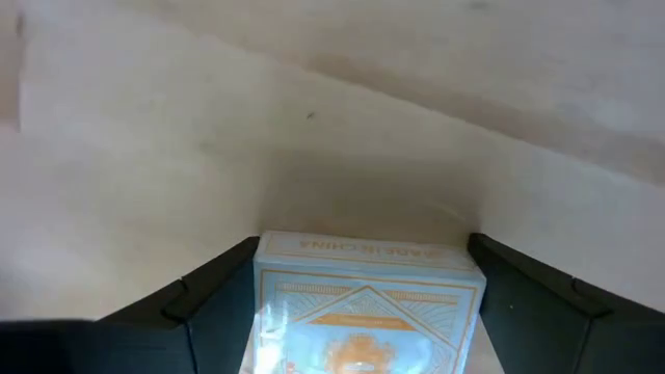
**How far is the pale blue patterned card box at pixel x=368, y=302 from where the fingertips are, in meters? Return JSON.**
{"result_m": 0.025}

